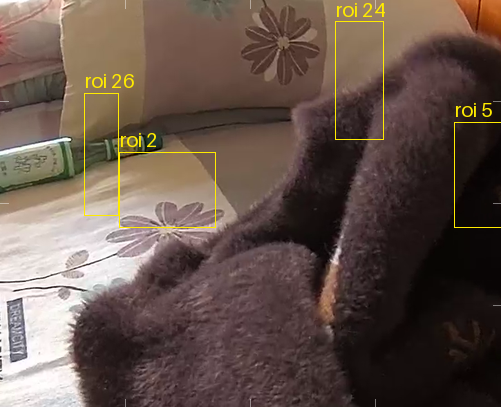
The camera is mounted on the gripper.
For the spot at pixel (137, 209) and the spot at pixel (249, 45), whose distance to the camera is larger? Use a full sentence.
Between the spot at pixel (137, 209) and the spot at pixel (249, 45), the one lying at greater depth is the spot at pixel (249, 45).
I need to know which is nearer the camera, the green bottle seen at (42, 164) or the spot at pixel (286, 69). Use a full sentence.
Looking at the green bottle seen at (42, 164) and the spot at pixel (286, 69), what sits nearer the lens is the green bottle seen at (42, 164).
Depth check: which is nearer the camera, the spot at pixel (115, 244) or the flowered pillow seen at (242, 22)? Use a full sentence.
Between the spot at pixel (115, 244) and the flowered pillow seen at (242, 22), the one closer to the camera is the spot at pixel (115, 244).
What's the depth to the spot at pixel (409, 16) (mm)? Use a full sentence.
In camera coordinates, the spot at pixel (409, 16) has a depth of 691 mm.
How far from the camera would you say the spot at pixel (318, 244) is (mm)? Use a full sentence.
The photo places the spot at pixel (318, 244) at a depth of 212 mm.
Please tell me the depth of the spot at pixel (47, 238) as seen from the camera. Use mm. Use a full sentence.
Relative to the camera, the spot at pixel (47, 238) sits at a depth of 459 mm.
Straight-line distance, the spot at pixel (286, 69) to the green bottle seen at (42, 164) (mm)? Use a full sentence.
The vector from the spot at pixel (286, 69) to the green bottle seen at (42, 164) has a length of 319 mm.
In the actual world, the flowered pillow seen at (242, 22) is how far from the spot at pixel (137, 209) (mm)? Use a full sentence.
The distance separating the flowered pillow seen at (242, 22) and the spot at pixel (137, 209) is roughly 286 mm.
